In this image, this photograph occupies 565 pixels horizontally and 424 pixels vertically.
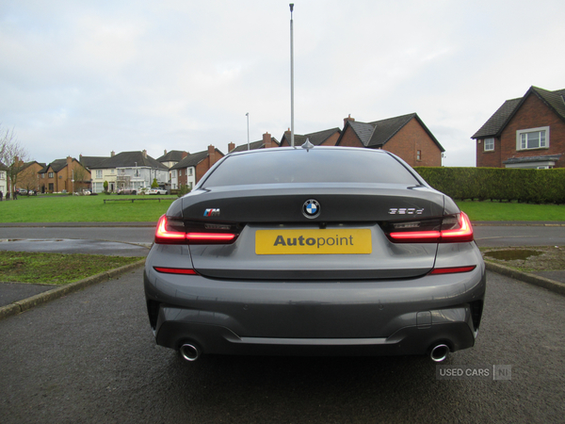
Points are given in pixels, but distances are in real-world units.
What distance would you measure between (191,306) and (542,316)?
11.7 feet

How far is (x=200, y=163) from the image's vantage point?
251 feet

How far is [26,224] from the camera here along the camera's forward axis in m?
16.7

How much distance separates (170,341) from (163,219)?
71 cm

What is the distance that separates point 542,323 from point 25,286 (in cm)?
556

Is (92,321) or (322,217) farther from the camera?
(92,321)

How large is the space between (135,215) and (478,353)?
20.4 m

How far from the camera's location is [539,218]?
17.4 metres

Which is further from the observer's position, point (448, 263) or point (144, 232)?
point (144, 232)

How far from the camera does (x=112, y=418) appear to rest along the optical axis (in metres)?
2.16

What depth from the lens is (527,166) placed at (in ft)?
104

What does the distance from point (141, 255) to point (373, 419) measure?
654 cm

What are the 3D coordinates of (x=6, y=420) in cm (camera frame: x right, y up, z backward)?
(-147, -111, -214)

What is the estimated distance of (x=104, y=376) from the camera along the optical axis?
2.67 m

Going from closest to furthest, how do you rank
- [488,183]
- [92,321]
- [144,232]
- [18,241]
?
[92,321]
[18,241]
[144,232]
[488,183]

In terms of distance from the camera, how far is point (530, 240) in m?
9.89

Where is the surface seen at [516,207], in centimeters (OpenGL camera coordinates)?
(1285, 23, -2211)

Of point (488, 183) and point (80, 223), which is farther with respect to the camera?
point (488, 183)

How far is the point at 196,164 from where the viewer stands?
7681 centimetres

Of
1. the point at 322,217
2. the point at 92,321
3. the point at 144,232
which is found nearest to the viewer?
the point at 322,217

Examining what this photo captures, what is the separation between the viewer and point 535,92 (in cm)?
3167

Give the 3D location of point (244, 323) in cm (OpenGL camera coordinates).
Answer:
(-20, -57, -207)

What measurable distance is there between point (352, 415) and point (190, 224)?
1.36m
